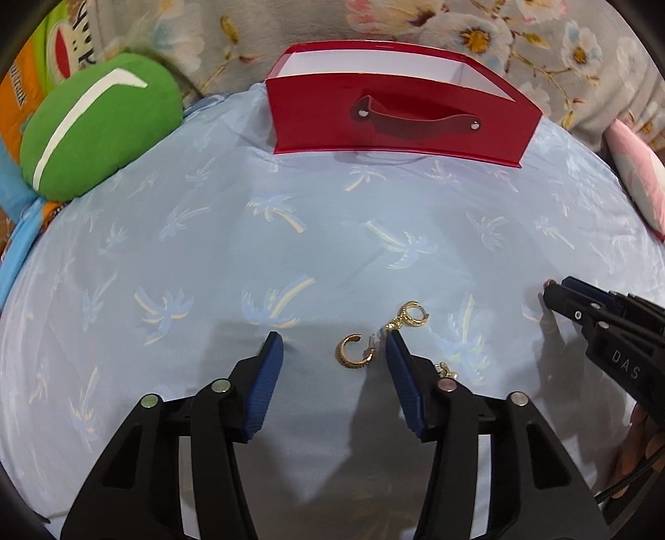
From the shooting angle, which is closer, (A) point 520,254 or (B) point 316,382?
(B) point 316,382

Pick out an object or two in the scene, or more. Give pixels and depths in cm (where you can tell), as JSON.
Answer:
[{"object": "gold C-shaped hoop", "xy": [353, 356]}, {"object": "pink pillow", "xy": [640, 179]}, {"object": "light blue palm-print cloth", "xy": [291, 258], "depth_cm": 16.4}, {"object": "dangling earring", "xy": [445, 369]}, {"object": "green round cushion", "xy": [92, 129]}, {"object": "charm", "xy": [410, 315], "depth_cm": 13.7}]

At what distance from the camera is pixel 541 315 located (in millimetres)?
131

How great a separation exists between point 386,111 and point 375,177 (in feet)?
0.25

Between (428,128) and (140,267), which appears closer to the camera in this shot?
(140,267)

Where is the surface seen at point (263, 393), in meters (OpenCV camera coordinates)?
(-0.025, 0.045, 0.083)

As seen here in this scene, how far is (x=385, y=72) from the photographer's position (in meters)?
0.36

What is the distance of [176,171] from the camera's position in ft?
0.83

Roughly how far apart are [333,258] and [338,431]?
103mm

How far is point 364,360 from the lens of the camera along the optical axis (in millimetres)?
119

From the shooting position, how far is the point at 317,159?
0.819 feet

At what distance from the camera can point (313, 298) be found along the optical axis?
0.475ft

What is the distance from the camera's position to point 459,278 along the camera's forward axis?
15.2cm

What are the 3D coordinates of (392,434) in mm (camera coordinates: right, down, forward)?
(27, 75, 97)

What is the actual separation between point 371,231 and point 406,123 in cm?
12.0

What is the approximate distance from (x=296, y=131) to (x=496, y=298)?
24.5cm

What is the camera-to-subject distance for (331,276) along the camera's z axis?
15.4 centimetres
